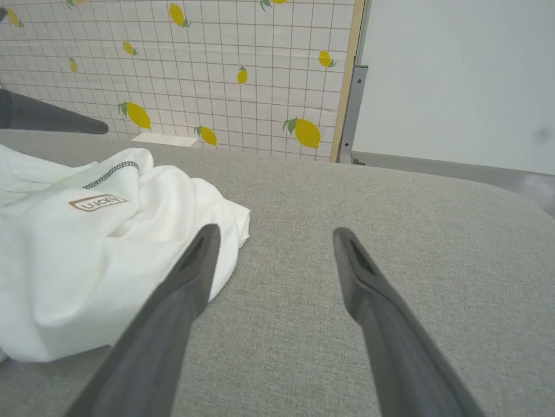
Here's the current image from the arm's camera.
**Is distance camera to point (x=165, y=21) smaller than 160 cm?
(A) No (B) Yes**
B

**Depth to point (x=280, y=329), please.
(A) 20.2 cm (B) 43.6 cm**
A

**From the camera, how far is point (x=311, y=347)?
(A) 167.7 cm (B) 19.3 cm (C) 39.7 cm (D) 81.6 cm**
B

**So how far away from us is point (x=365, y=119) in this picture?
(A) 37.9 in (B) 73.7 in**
A

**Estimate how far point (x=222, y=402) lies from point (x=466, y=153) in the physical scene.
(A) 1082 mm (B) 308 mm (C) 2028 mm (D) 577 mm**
A

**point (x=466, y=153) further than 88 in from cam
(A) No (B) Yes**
A

